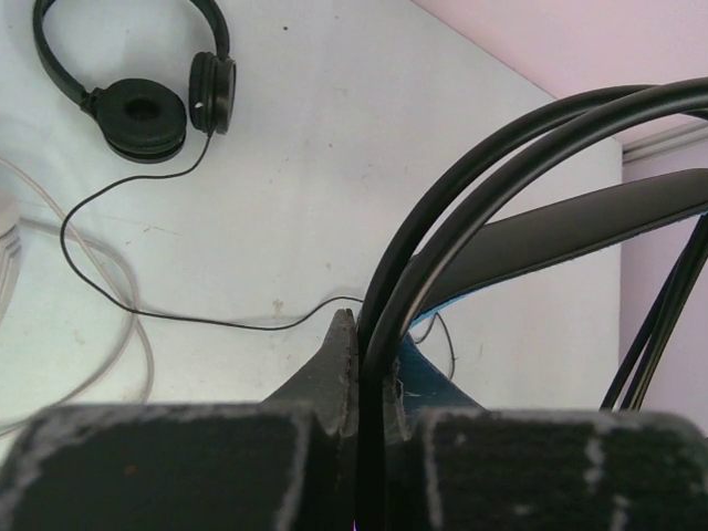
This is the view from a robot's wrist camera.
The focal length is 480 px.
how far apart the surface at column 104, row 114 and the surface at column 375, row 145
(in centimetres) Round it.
About 29 cm, straight-line.
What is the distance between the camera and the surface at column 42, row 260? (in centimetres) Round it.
I'd estimate 38 cm.
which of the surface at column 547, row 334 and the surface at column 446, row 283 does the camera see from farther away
The surface at column 547, row 334 is further away.
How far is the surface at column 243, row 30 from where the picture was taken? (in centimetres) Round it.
Close to 50 cm.
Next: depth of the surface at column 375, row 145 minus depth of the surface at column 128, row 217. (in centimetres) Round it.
15 cm, approximately.
